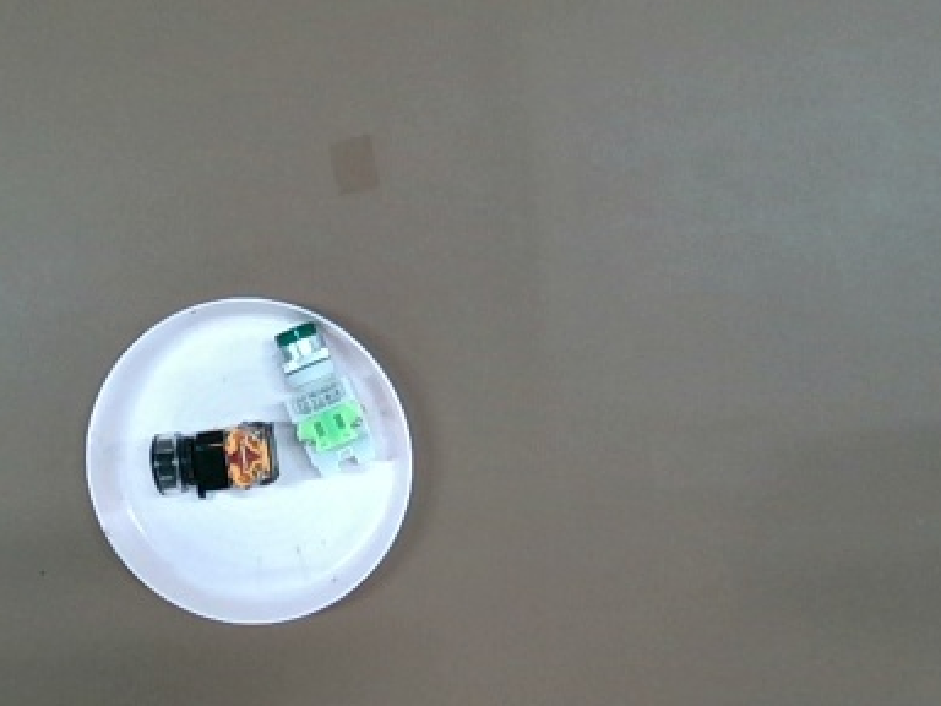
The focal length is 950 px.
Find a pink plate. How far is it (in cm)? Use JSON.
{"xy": [248, 574], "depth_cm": 55.6}
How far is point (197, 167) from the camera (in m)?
0.535
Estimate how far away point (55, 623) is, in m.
0.569
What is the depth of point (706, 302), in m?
0.530
